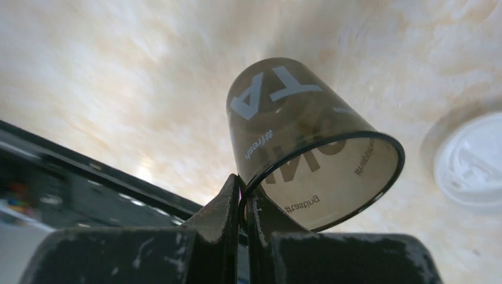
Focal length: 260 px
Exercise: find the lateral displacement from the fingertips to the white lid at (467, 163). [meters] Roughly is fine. right by 0.20 meters
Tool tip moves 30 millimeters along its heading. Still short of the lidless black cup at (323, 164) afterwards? nope
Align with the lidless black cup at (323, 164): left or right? right
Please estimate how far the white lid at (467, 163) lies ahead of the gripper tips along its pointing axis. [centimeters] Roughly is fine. 6 centimeters
